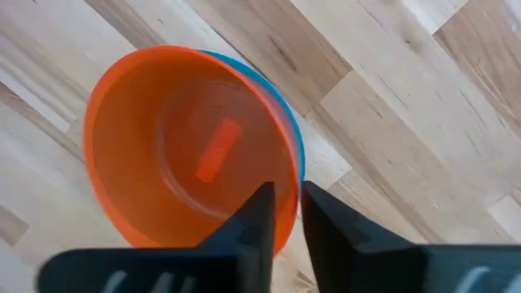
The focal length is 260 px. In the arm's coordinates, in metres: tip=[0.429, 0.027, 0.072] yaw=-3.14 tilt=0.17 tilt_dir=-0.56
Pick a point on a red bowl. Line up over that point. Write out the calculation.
Red bowl: at (180, 172)
Spot straight below the gripper: (292, 172)
Error right in the picture ≈ -0.060 m
Error up in the picture ≈ -0.004 m
Picture right, in the arm's axes = (cos(yaw), sin(yaw)) = (cos(-3.14), sin(-3.14)) = (-1.000, -0.002)
Picture up, in the arm's axes = (-sin(yaw), cos(yaw)) = (0.002, -1.000)
Move = error right · picture right + error up · picture up = -0.060 · (-1.000, -0.002) + (-0.004) · (0.002, -1.000) = (0.060, 0.004) m
New position = tip + move = (0.429, 0.027) + (0.060, 0.004) = (0.489, 0.031) m
Length of the move = √(0.060² + 0.004²) = 0.060 m
Already lined up (within 0.02 m)? 0.060 ≥ 0.02, so no
